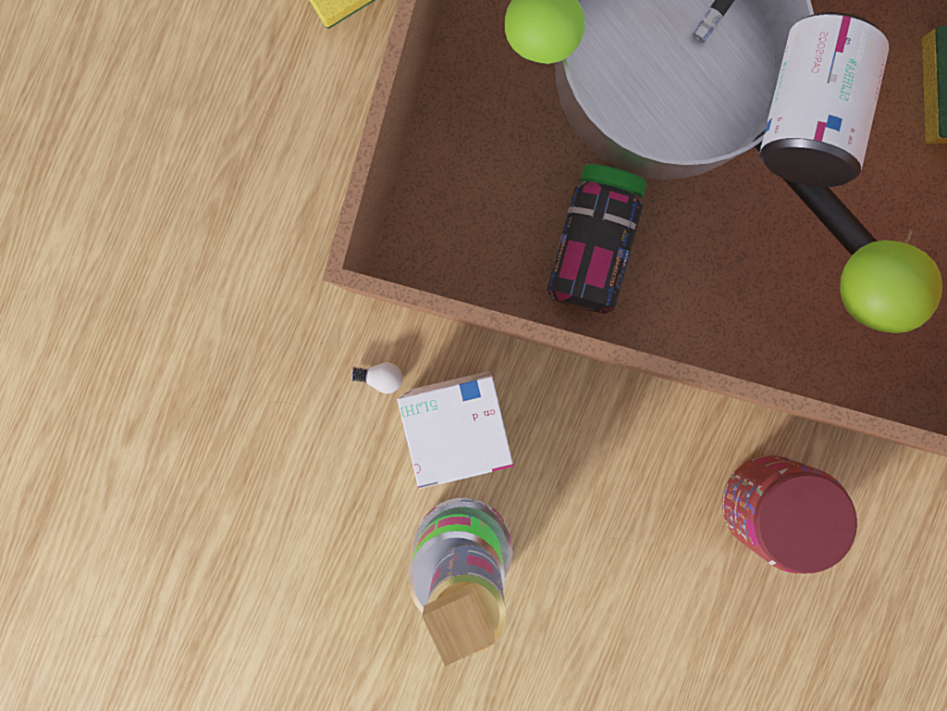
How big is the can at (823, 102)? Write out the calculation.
True span ~ 12.6 cm
Edge pixels: (805, 184), (844, 13)
Span in the image = sqrt((844 - 805)**2 + (184 - 13)**2) = 175 px
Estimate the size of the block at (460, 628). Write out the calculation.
True span ~ 4.1 cm
Edge pixels: (445, 595), (471, 653)
Span in the image = sqrt((471 - 445)**2 + (653 - 595)**2) = 64 px
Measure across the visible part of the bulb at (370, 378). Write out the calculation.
True span ~ 4.4 cm
Edge pixels: (351, 378), (401, 378)
Span in the image = 401 - 351 = 50 px
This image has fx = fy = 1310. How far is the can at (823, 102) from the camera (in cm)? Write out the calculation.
Depth = focal length * true span / span in the image = 1310 * 12.6 / 175 = 94.3 cm
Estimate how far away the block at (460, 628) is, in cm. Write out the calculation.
Depth = focal length * true span / span in the image = 1310 * 4.1 / 64 = 83.9 cm
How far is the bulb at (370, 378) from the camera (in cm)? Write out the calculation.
Depth = focal length * true span / span in the image = 1310 * 4.4 / 50 = 115.3 cm
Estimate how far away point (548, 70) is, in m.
1.137
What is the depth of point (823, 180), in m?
0.978
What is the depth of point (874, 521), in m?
1.143
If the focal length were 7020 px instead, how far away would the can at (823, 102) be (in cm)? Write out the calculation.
Depth = focal length * true span / span in the image = 7020 * 12.6 / 175 = 505.4 cm
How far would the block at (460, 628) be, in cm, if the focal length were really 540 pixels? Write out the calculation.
Depth = focal length * true span / span in the image = 540 * 4.1 / 64 = 34.6 cm
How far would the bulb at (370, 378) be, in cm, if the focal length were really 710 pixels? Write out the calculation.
Depth = focal length * true span / span in the image = 710 * 4.4 / 50 = 62.5 cm
